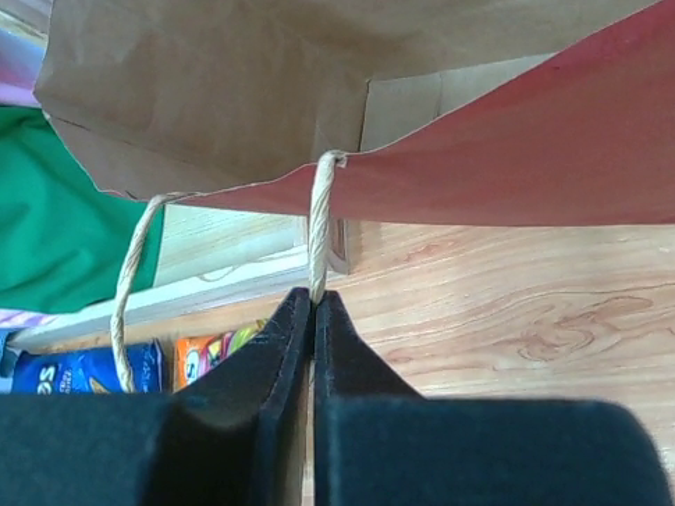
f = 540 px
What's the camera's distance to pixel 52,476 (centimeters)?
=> 3.1cm
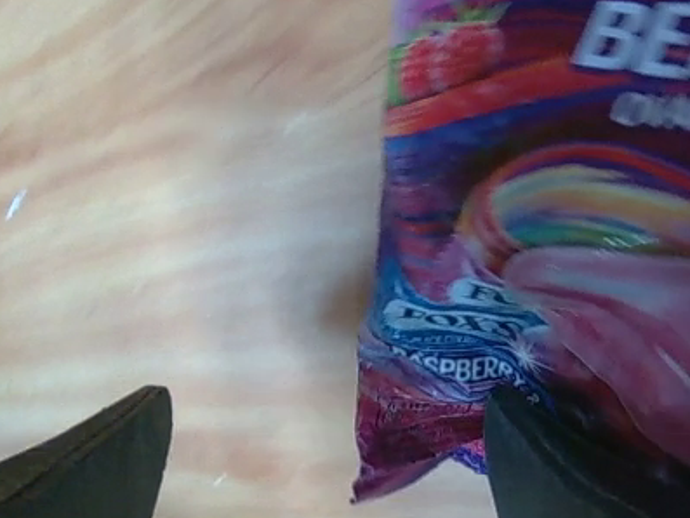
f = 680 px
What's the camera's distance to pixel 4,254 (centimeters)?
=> 22.1cm
